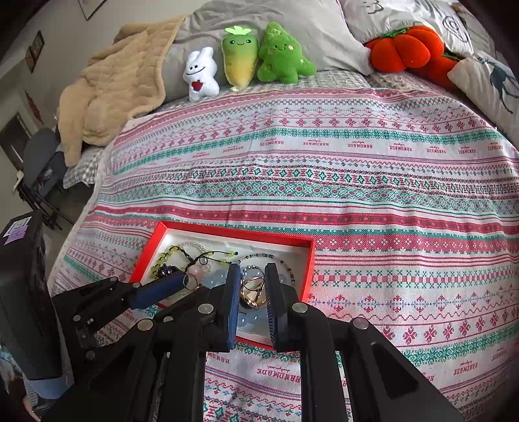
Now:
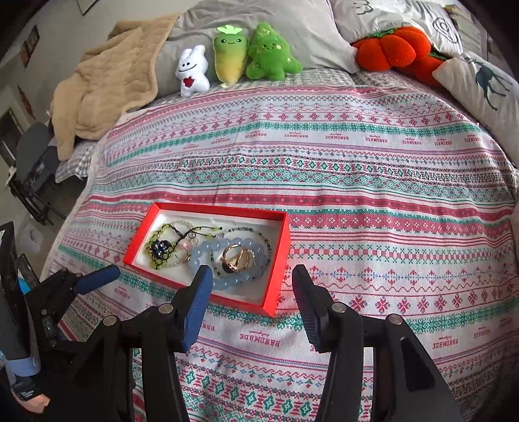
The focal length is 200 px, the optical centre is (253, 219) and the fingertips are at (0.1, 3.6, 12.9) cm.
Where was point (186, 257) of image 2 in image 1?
[196, 287]
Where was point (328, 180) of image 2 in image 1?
[354, 196]
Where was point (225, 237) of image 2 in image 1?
[242, 265]
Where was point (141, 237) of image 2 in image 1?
[148, 257]
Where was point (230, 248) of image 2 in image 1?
[249, 281]
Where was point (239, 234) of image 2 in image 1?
[258, 262]
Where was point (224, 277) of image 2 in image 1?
[242, 313]
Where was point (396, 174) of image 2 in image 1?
[423, 187]
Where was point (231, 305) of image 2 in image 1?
[247, 343]
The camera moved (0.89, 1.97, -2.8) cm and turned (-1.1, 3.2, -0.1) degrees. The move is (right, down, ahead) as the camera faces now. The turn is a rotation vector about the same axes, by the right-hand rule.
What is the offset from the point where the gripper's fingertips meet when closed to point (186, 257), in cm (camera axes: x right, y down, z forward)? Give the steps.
Same point in image 1: (196, 287)
Lens distortion: small
Corrected for the turn = (196, 287) rotated by (1.1, -3.2, 0.1) degrees = (184, 284)
Parallax in y = 284 - 257 = 27 px
Pixels from centre = 284 - 219 = 65 px
Depth = (focal length * move down - pixels from centre * move ahead) / parallax = (200 * 1.97 - 65 * (-2.8)) / 27 = (394 - (-182)) / 27 = 576 / 27 = 21.3 cm
Right of the camera ≈ -7.6 cm
Down from the camera ≈ 4.3 cm
From the fingertips = (right, down, depth) - fingertips = (-7.6, 4.3, 21.3) - (0.1, 3.6, 12.9) = (-7.7, 0.7, 8.4) cm
Between the fingers? no
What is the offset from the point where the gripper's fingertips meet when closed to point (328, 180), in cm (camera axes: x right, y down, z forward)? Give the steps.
Same point in image 1: (354, 196)
Lens distortion: too large to triangulate
Depth by eye ≈ 25.4 cm
Right of the camera ≈ 10.2 cm
Down from the camera ≈ -5.2 cm
From the fingertips = (right, down, depth) - fingertips = (10.2, -5.2, 25.4) - (0.1, 3.6, 12.9) = (10.1, -8.8, 12.5) cm
Between the fingers? no
